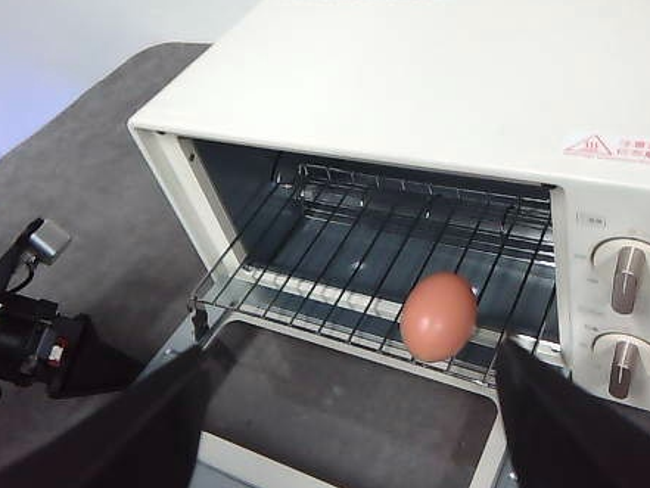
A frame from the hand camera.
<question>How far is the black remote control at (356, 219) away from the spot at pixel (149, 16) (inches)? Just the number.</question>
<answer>No black remote control in this image.</answer>
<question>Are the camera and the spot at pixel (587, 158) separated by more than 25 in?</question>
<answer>No.</answer>
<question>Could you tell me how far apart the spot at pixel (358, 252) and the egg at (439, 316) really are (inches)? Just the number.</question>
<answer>7.3</answer>
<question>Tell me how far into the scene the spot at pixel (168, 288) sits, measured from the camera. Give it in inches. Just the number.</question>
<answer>24.7</answer>
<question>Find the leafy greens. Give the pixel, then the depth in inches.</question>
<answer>Not in frame.</answer>
